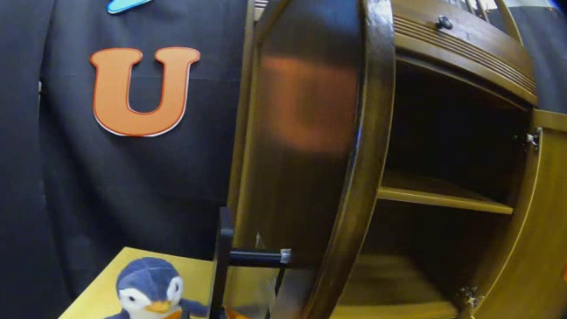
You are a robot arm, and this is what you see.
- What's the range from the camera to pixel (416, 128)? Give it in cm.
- 65.4cm
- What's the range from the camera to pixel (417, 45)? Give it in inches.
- 12.9in
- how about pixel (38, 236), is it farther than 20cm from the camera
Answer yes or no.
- yes
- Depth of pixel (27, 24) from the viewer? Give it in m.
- 0.387m
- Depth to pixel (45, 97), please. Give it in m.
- 0.530m
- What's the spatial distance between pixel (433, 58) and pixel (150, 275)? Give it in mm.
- 513mm
